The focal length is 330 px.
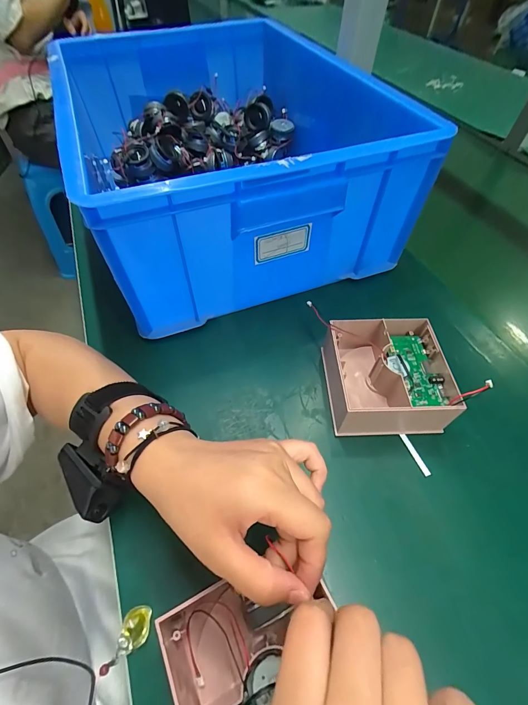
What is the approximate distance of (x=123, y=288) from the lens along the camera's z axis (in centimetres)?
31.6

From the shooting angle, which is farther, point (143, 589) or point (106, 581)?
point (106, 581)

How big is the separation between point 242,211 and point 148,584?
0.306 meters

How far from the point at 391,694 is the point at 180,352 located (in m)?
0.305

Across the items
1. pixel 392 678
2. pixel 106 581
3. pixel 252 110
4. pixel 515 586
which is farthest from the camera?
pixel 252 110

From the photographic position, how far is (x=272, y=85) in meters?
0.544

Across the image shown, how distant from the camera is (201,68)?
570 mm

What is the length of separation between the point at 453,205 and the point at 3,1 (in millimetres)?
1343

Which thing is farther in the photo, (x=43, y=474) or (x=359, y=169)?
(x=43, y=474)

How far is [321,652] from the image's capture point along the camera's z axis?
127 millimetres

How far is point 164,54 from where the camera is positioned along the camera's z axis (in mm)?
522

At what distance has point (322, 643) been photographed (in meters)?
0.129

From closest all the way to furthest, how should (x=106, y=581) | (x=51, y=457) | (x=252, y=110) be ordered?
(x=106, y=581) < (x=252, y=110) < (x=51, y=457)

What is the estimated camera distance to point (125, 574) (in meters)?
0.247

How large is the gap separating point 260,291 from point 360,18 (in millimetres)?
351

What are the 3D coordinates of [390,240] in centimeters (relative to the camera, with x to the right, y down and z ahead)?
(15.2, -13.4, 39.2)

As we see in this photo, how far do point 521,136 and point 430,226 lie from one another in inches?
8.36

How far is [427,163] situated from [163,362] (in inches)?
13.18

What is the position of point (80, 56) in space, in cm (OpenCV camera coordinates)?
(-26.5, -42.8, 47.2)

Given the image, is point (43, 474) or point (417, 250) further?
point (43, 474)

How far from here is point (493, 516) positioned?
272 mm

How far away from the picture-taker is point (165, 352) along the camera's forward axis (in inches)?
14.04

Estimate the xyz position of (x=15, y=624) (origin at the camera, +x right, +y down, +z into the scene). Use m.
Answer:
(-0.152, 0.166, 0.199)
